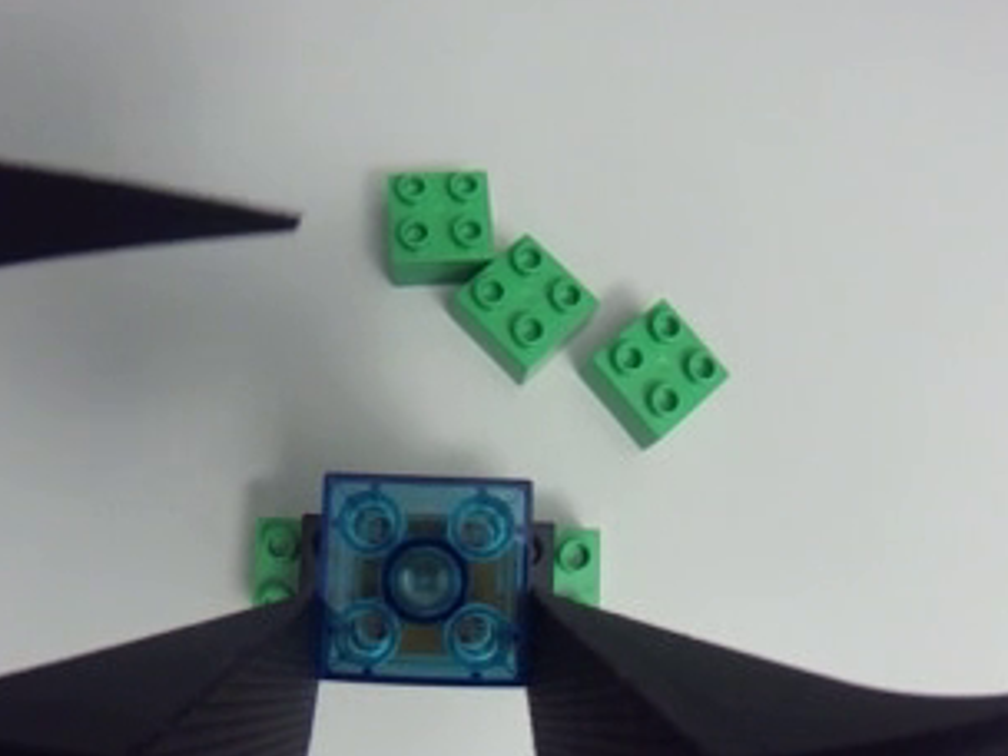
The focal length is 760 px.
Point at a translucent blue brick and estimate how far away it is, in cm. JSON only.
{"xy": [419, 532], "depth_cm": 11.0}
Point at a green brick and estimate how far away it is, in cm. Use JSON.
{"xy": [522, 303], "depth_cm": 22.0}
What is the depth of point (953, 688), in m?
0.21
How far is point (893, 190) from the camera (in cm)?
25.3
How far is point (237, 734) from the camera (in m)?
0.06
